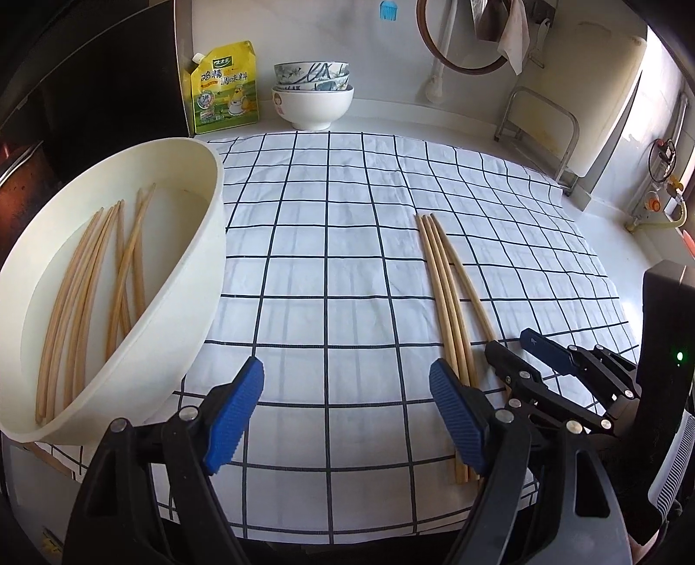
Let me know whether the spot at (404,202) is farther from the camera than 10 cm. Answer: yes
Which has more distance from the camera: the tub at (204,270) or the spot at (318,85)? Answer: the spot at (318,85)
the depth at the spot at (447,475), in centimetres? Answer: 12.3 cm
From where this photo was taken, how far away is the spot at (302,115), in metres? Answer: 0.340 m
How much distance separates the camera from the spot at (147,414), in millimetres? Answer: 108 mm
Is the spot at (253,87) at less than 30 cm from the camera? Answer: no
